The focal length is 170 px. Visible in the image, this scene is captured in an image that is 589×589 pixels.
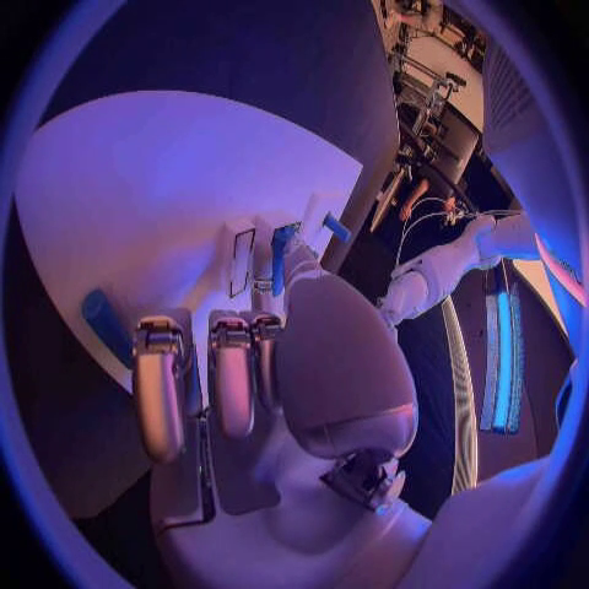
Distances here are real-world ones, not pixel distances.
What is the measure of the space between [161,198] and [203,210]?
0.090 feet

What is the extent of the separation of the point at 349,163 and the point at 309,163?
11.1cm

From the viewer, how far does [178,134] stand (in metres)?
0.052

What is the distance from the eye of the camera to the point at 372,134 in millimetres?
218

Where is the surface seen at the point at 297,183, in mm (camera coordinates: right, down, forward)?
(6, -85, 146)

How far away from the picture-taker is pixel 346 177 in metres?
0.228

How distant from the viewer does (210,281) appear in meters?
0.126

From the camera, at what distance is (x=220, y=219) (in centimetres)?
10.2

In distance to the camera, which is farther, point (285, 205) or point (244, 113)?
point (285, 205)

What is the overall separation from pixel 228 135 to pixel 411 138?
0.716m

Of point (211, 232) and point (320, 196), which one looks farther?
point (320, 196)

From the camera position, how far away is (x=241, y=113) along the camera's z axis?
6.9 centimetres

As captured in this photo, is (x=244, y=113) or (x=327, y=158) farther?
(x=327, y=158)

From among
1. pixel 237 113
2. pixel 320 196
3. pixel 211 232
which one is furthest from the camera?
pixel 320 196

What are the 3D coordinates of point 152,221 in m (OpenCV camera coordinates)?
(-0.071, -0.030, 0.065)

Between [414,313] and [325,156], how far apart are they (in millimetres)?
346

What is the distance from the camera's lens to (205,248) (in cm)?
10.5

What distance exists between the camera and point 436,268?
304 mm

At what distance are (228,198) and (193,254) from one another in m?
0.038

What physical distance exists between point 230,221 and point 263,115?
62 mm

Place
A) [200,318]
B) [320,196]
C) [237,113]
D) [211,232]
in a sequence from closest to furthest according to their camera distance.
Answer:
[237,113] → [211,232] → [200,318] → [320,196]

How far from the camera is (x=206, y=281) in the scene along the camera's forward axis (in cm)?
12.2

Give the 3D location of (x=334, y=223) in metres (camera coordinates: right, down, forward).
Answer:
(0.063, -0.081, 0.228)
